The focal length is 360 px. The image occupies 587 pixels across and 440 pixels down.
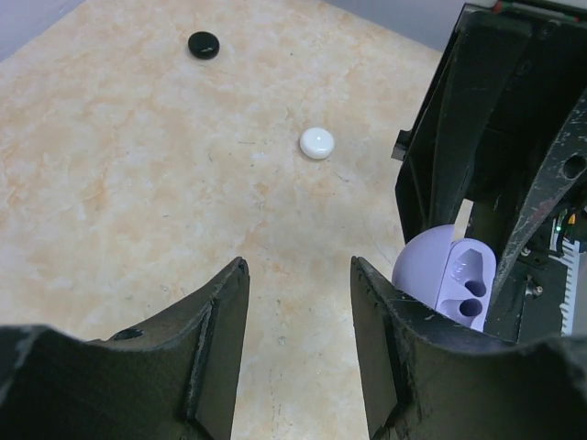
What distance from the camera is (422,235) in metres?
0.141

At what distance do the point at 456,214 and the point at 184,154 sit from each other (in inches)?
16.08

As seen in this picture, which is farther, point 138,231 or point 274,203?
point 274,203

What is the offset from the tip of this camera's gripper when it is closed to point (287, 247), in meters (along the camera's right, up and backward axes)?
(-0.014, -0.015, -0.300)

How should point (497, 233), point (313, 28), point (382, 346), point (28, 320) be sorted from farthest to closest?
1. point (313, 28)
2. point (28, 320)
3. point (497, 233)
4. point (382, 346)

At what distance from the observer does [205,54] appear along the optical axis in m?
0.561

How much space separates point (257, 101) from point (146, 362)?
53.7 centimetres

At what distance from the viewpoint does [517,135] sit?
0.163 m

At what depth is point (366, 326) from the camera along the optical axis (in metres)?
0.111

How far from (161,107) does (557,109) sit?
492 mm

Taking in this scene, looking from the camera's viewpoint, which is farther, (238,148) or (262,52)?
(262,52)

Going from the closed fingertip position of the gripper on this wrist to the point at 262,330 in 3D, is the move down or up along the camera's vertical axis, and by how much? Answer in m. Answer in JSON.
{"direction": "down", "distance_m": 0.104}

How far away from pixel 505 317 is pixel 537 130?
1.189 ft

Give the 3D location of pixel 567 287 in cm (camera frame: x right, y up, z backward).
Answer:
(36.0, -8.9, -47.4)

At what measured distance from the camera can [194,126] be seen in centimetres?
51.0

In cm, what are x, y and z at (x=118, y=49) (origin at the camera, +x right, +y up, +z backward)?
(-28.1, 26.8, -55.4)

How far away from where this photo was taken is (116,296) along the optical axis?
39.5 centimetres

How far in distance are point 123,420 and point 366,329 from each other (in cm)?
7.6

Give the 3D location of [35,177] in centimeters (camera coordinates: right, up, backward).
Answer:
(-32.8, 5.4, -44.2)

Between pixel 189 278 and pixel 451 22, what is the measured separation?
0.642m

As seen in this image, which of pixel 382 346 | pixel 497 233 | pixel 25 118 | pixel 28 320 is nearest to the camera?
pixel 382 346

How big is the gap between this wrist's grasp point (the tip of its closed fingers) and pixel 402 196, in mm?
85

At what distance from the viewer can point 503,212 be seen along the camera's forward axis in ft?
0.535

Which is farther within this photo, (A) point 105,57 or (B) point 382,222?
(A) point 105,57

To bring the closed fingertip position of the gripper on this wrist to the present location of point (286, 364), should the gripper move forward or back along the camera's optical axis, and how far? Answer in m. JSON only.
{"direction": "forward", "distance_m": 0.240}

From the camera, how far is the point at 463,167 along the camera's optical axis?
15.1cm

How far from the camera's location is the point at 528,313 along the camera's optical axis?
450 mm
